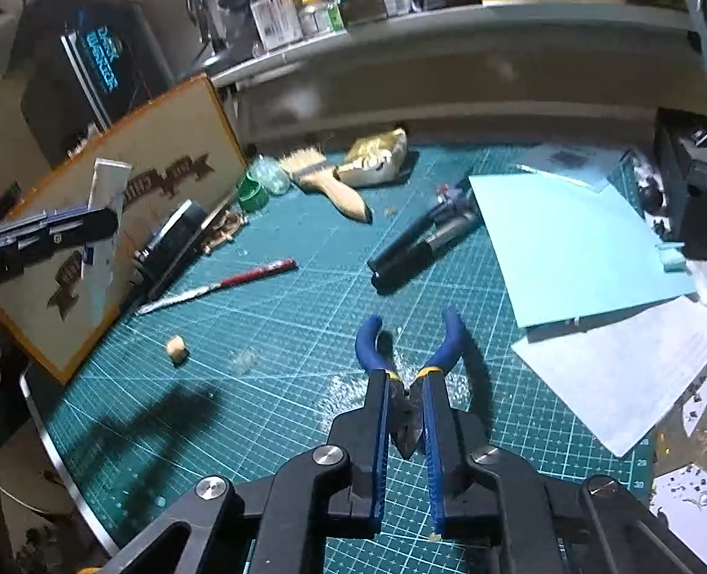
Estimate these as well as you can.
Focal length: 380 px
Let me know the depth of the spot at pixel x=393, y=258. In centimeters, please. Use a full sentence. The spot at pixel x=393, y=258 appears at a camera distance of 24 centimeters.
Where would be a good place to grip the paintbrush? By its wooden handle.
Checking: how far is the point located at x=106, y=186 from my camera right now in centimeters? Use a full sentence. The z-distance from the camera to the point located at x=106, y=186 is 19 centimeters.
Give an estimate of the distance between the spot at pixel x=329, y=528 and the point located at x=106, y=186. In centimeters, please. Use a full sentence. The actual distance between the spot at pixel x=329, y=528 and the point located at x=106, y=186 is close to 21 centimeters.
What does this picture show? A robot gripper is over a cluttered workbench with a green cutting mat, where tools, a brush, sheets of paper and other odds and ends are lying around.
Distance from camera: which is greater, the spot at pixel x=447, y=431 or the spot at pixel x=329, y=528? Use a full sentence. Of the spot at pixel x=447, y=431 and the spot at pixel x=329, y=528, the one sitting further away is the spot at pixel x=447, y=431.
